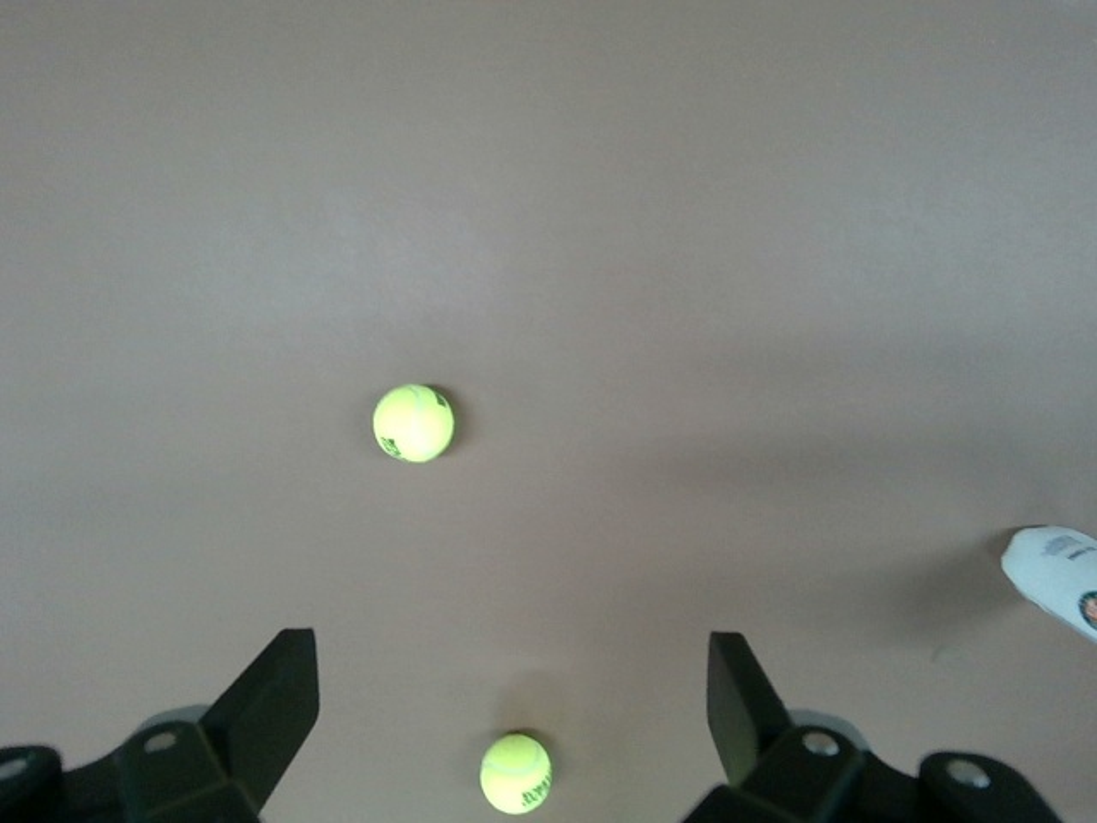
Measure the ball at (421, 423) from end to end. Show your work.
Real size ~ 6.7 cm
Opposite edges: (374, 423), (453, 423)
Size in pixels = 453 - 374 = 79 px
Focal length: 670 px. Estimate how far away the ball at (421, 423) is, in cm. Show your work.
Depth = focal length * real size / size in pixels = 670 * 6.7 / 79 = 56.8 cm
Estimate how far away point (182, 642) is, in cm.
66.2
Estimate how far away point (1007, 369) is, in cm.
59.0
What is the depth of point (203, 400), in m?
0.619
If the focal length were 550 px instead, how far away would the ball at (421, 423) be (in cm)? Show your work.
Depth = focal length * real size / size in pixels = 550 * 6.7 / 79 = 46.6 cm
